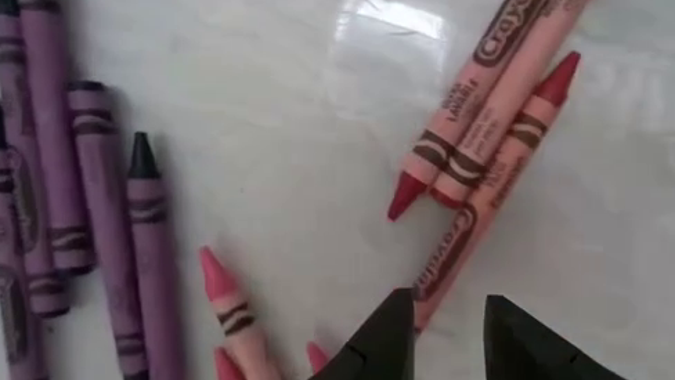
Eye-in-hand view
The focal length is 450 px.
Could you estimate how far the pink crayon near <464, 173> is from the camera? Approx. 0.108 m.
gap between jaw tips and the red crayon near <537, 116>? Approx. 0.052 m.
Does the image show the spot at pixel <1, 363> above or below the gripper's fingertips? Below.
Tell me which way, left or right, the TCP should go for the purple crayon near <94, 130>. Left.
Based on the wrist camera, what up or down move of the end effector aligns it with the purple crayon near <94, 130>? 0.041 m up.
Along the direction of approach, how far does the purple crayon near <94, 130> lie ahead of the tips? Approx. 0.024 m.
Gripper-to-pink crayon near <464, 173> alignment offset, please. 0.004 m right and 0.032 m up.
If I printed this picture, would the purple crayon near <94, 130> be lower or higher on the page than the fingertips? Higher.
